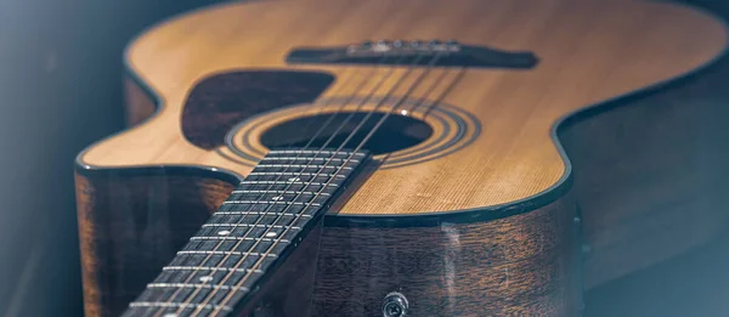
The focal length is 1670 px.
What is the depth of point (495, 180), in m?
0.905
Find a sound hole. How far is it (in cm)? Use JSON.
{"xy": [345, 128], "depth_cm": 98.8}
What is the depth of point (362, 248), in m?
0.857
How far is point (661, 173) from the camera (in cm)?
103.4
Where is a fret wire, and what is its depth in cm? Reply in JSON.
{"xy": [196, 286], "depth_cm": 79.4}
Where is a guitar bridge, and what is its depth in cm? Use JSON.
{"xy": [414, 55], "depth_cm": 110.4}
